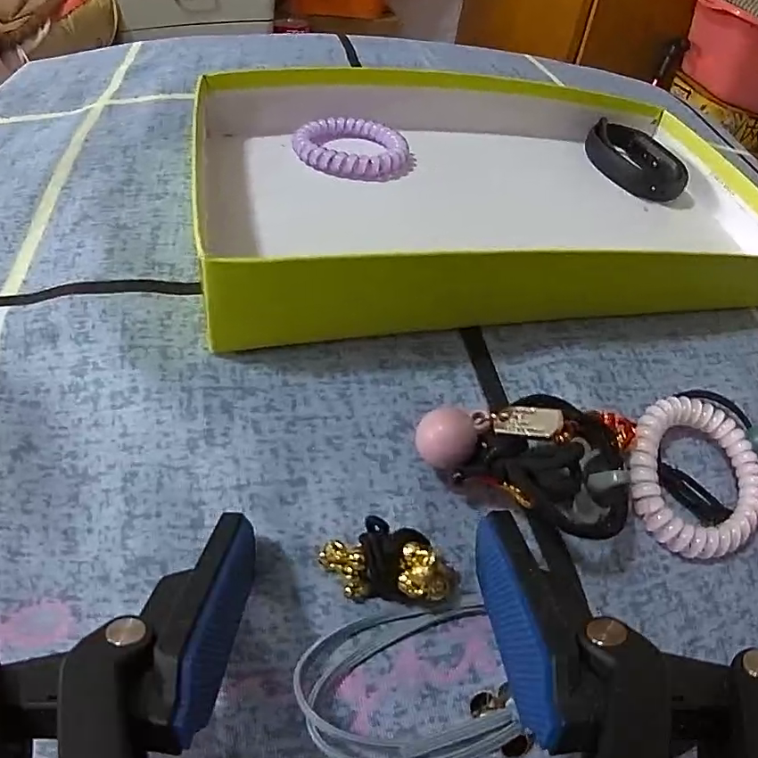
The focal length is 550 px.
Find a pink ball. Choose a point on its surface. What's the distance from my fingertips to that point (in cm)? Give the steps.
Where the fingertips would meet: at (361, 527), depth ≈ 13.1 cm
Pink ball: at (448, 440), depth ≈ 12.9 cm
Forward = object depth − fingertip depth = 12.9 − 13.1 = -0.2 cm
Right of the fingertips ≈ 2.1 cm
Down from the fingertips ≈ -2.1 cm
Distance = √(forward² + right² + down²) = √((-0.2)² + 2.1² + (-2.1)²) = 3.0 cm
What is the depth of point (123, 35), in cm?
104.1
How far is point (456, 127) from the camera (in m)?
0.265
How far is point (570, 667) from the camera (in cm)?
7.0
